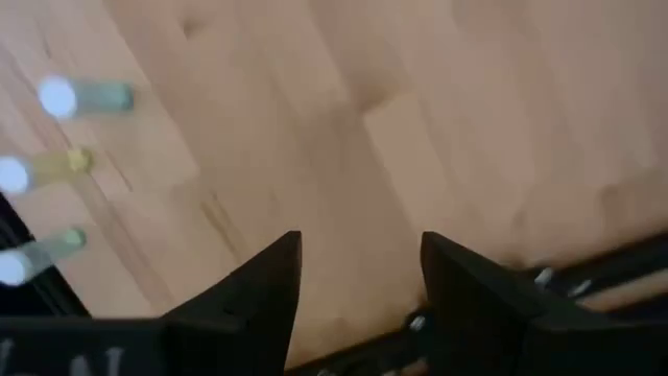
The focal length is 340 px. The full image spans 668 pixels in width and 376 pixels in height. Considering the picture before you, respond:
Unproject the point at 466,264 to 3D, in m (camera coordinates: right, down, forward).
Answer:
(0.031, 0.018, 0.080)

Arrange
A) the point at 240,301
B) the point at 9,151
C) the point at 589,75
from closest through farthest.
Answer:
the point at 240,301
the point at 589,75
the point at 9,151

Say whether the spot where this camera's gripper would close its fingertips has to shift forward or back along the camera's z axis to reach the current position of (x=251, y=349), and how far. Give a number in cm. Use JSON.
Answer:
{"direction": "back", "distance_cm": 4.8}

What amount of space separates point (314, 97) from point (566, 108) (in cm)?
19.0

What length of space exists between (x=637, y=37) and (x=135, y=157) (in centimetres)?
39.7

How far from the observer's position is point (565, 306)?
62mm

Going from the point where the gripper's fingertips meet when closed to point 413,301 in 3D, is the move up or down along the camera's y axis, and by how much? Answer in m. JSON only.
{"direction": "down", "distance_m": 0.081}

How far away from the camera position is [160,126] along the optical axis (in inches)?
11.06

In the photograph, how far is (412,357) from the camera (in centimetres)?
29.0

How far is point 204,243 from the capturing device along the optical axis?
11.96 inches

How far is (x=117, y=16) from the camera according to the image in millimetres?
262

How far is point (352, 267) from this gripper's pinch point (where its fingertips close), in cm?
19.5

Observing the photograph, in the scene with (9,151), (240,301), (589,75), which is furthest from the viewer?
(9,151)

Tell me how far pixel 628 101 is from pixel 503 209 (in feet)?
0.382

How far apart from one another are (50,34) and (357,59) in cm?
24.9

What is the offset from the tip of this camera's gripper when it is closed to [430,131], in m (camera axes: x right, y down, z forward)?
(0.064, -0.064, 0.155)

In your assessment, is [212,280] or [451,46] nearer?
[451,46]

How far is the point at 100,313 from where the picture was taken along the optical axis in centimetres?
33.3

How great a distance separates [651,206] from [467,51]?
191mm

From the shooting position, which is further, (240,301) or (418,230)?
(418,230)

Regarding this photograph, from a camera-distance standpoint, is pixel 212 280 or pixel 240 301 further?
pixel 212 280

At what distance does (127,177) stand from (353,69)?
0.215 meters

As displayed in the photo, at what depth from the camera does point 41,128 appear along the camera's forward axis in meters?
0.291

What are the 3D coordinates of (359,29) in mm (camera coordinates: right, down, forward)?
(18, -119, 251)

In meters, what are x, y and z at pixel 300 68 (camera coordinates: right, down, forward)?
(-0.027, -0.093, 0.261)

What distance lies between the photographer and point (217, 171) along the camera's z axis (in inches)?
11.28

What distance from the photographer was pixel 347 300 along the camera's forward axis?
0.306m
